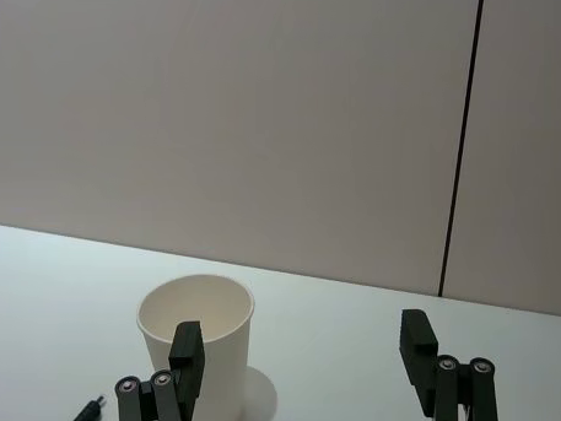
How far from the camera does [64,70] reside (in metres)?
0.577

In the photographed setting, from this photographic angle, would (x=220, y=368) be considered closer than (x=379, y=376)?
Yes

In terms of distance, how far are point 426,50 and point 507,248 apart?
0.218 m

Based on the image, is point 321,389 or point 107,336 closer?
point 321,389

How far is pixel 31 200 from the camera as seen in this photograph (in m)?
0.699

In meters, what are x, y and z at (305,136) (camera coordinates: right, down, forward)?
(0.027, -0.079, 0.516)

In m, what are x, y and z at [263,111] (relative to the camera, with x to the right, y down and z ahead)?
(-0.018, -0.108, 0.520)

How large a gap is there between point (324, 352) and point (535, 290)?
0.232 metres

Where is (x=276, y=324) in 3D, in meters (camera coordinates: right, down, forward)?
(-0.004, 0.120, 0.516)

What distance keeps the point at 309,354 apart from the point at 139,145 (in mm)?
322

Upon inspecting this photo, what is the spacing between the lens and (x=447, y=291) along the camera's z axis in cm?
53.8

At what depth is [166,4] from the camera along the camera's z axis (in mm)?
502

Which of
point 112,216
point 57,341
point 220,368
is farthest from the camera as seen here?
point 112,216

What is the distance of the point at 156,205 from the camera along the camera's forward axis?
2.070 feet

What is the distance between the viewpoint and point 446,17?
0.417 meters

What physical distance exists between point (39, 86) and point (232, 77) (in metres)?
0.261

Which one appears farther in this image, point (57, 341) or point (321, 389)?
point (57, 341)

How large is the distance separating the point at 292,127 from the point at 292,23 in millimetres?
106

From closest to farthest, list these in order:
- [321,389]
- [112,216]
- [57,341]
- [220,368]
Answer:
[220,368] → [321,389] → [57,341] → [112,216]

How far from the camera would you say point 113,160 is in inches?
24.41

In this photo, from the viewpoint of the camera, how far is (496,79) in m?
0.425

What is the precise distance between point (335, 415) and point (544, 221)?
27.2 cm

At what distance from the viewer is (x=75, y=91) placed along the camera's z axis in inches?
23.17
